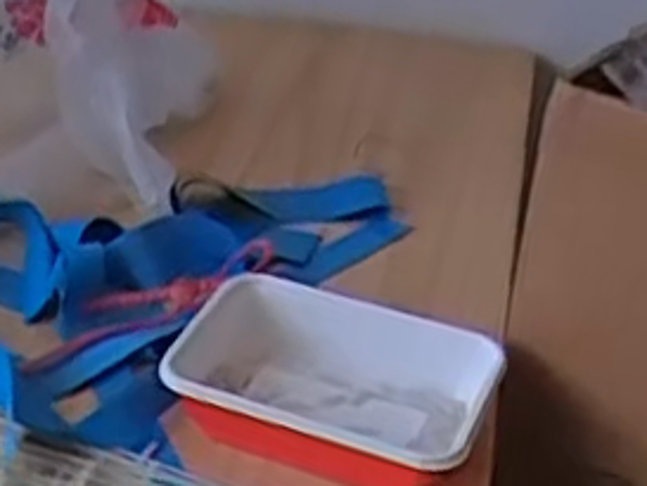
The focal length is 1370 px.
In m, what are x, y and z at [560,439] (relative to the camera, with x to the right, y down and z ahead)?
(0.133, 0.111, 0.796)

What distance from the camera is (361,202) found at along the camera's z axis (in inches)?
38.30

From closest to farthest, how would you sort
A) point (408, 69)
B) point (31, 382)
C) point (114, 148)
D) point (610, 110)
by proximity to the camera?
point (610, 110) < point (31, 382) < point (114, 148) < point (408, 69)

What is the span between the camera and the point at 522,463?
2.615 feet

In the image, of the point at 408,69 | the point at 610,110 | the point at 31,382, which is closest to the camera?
the point at 610,110

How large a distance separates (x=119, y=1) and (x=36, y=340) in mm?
283

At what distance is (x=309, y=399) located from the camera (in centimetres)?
80.4

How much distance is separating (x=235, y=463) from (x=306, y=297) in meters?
0.117

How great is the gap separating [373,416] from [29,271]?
253 mm

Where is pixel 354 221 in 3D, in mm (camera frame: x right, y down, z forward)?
(22, -15, 979)

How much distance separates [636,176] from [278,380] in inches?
9.33

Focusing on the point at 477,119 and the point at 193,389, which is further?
the point at 477,119

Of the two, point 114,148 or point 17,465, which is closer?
point 17,465

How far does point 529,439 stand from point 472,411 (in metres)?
0.039

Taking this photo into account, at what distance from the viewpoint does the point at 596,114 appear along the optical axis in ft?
2.271

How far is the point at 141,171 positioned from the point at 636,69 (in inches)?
13.28

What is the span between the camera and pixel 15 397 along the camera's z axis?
0.751 meters

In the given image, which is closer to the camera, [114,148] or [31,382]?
[31,382]

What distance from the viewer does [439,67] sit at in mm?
1285

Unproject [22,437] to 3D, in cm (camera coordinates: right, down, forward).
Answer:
(-16.1, 10.5, 72.5)

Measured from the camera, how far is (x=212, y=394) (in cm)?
72.6

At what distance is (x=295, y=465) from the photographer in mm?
730

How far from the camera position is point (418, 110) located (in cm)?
132.9
